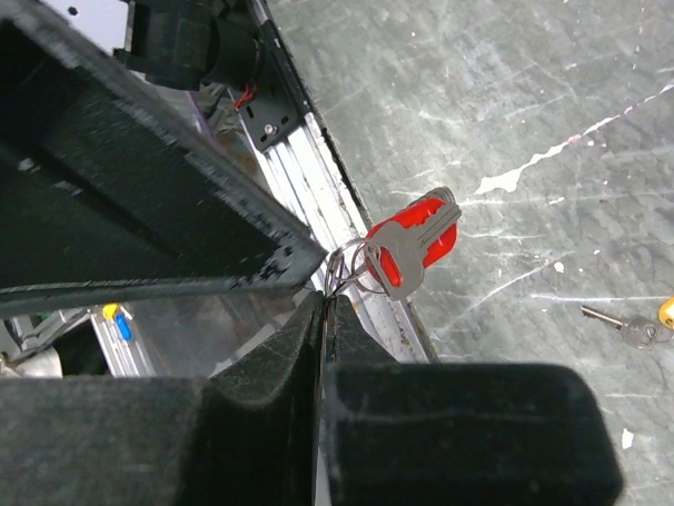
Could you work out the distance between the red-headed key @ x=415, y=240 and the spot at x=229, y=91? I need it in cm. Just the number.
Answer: 41.8
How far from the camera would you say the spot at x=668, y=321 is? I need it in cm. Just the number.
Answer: 30.3
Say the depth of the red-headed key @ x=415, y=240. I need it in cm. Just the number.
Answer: 15.4
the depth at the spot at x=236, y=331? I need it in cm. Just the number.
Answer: 56.5
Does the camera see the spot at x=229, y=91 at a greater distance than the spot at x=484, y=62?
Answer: yes
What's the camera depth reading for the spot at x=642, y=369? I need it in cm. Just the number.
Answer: 32.0
